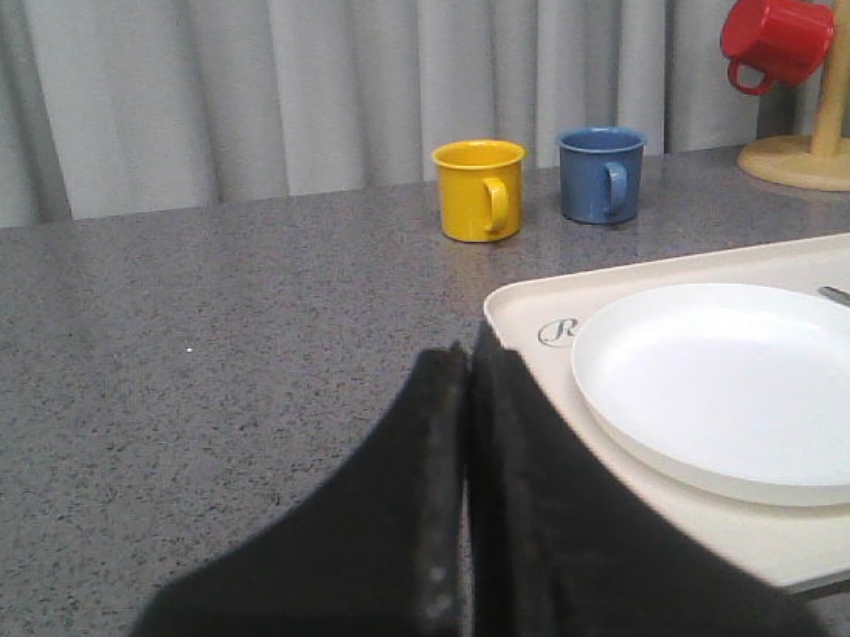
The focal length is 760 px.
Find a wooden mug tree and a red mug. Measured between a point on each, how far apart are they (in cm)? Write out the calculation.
Wooden mug tree: pixel (821, 160), depth ≈ 76.0 cm
Red mug: pixel (776, 33), depth ≈ 68.0 cm
Gap across the image ≈ 13.0 cm
Depth gap = 76.0 − 68.0 = 8.0 cm
Straight-line distance = √(gap across the image² + depth gap²) = √(13.0² + 8.0²) = 15.3 cm
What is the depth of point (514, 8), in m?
0.779
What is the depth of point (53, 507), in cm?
35.6
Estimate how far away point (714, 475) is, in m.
0.332
